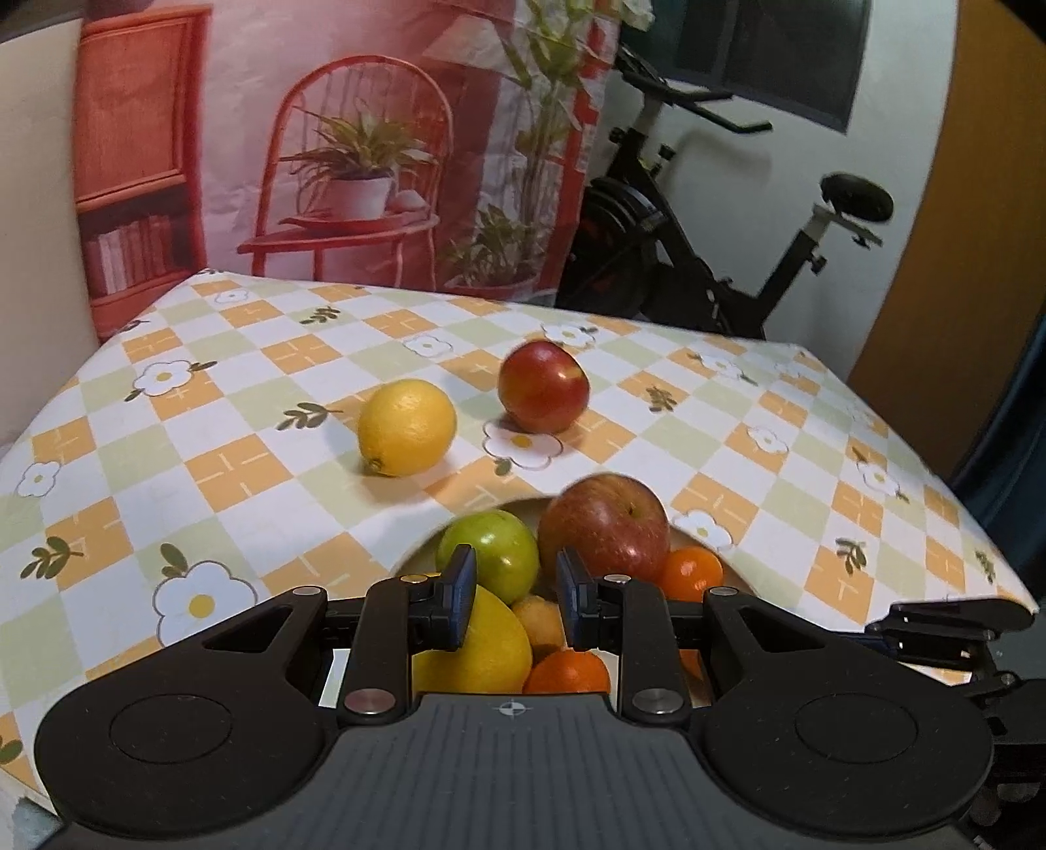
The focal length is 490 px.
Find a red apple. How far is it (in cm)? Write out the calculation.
Position in the image: (542, 388)
Opposite edges: (510, 353), (573, 422)
Size in the image = sqrt((573 - 510)^2 + (422 - 353)^2) = 93 px
Physical size: about 6.2 cm
Depth = focal length * physical size / size in the image = 490 * 6.2 / 93 = 32.7 cm
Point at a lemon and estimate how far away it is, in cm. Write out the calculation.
Position in the image: (408, 423)
Opposite edges: (357, 435), (456, 418)
Size in the image = sqrt((456 - 357)^2 + (435 - 418)^2) = 100 px
Physical size: about 5.8 cm
Depth = focal length * physical size / size in the image = 490 * 5.8 / 100 = 28.4 cm
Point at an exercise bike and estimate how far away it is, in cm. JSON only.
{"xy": [615, 272], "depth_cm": 139.2}
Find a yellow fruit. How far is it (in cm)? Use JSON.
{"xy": [491, 662], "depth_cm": 15.2}
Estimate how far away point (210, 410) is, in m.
0.303
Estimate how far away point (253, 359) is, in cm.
36.4
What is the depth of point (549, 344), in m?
0.324
